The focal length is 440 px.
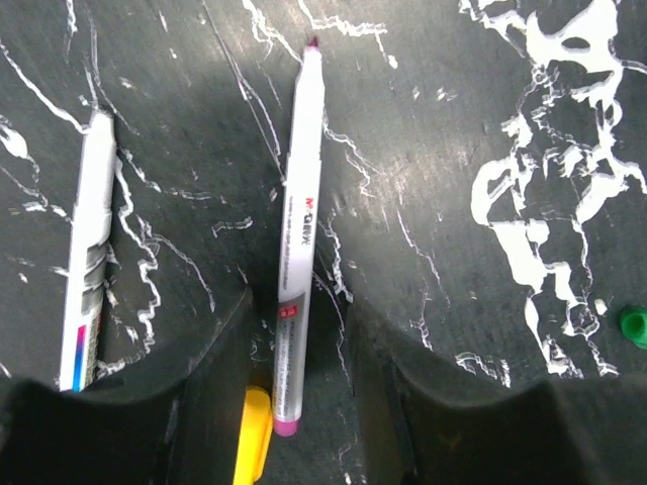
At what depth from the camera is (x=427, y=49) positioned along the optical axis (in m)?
0.129

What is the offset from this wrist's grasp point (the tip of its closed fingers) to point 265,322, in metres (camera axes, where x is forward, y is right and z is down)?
(0.003, -0.012, 0.008)

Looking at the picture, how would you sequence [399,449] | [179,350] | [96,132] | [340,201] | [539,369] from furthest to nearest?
[539,369]
[340,201]
[96,132]
[179,350]
[399,449]

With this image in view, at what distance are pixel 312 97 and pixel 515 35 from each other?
2.47 inches

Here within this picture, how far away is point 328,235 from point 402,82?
2.06 inches

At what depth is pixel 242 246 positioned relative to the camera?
142 millimetres

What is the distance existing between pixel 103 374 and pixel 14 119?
0.089 meters

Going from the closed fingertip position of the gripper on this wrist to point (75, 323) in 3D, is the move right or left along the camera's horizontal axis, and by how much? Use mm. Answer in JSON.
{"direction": "left", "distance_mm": 70}

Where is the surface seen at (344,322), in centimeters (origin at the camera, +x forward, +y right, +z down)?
(15.6, 0.7, 2.9)

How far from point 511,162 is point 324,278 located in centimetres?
7.2

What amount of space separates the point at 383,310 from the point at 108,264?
9.4 centimetres

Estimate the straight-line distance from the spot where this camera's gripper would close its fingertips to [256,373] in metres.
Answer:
0.033

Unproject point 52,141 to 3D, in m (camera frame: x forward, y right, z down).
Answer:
(0.124, -0.080, -0.030)

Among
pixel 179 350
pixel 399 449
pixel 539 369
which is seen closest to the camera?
pixel 399 449

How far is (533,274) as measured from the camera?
0.158 meters

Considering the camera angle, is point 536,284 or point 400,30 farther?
point 536,284

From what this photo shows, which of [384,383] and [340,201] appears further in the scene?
[340,201]

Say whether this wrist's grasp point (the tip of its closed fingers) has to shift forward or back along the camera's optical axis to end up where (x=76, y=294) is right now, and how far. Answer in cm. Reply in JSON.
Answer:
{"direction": "back", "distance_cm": 1.8}

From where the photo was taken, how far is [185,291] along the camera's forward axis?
145 millimetres

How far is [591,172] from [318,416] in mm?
130

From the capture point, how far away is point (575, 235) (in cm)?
15.5

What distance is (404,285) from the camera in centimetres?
15.4

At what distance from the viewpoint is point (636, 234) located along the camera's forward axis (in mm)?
158

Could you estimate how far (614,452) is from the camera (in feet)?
0.103

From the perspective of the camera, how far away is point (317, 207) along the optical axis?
0.462ft

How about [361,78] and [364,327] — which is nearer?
[364,327]

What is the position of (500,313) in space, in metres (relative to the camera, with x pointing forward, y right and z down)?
(0.162, 0.065, 0.026)
